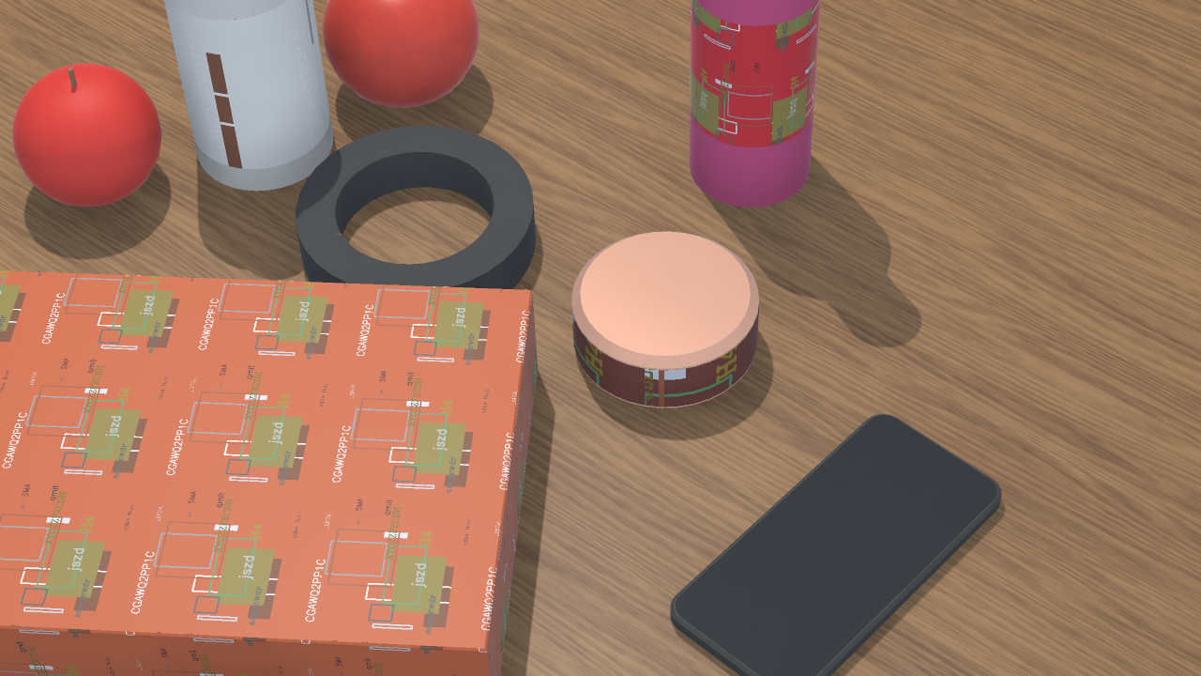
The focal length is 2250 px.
* **the phone at <836, 554> camera range:** 95.0 cm
* **distance from camera to the point at <709, 322>:** 100.4 cm
* **viewer distance to the can at <665, 319>:** 100.6 cm
* **the point at <37, 108> distance from lens:** 107.2 cm
